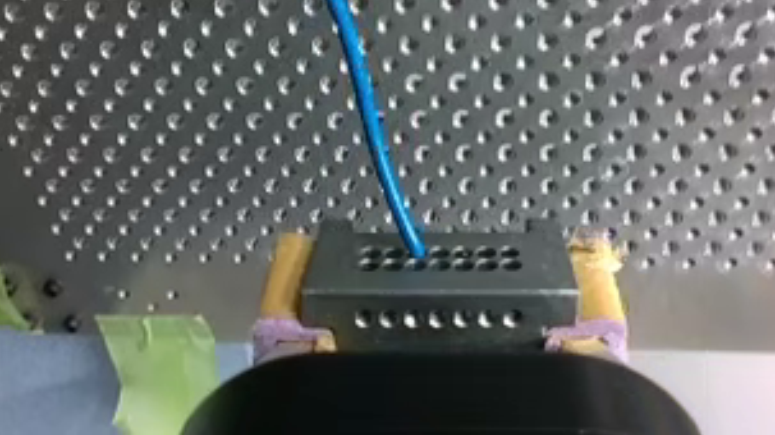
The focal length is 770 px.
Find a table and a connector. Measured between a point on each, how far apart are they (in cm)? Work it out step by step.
Table: at (720, 16), depth ≈ 31.6 cm
Connector: at (438, 295), depth ≈ 11.0 cm
Difference in the image plane ≈ 13.9 cm
Depth difference = 31.6 − 11.0 = 20.6 cm
Distance = √(difference in the image plane² + depth difference²) = √(13.9² + 20.6²) = 24.9 cm
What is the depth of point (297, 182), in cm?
39.0
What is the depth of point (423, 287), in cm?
11.1
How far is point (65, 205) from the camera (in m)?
0.416
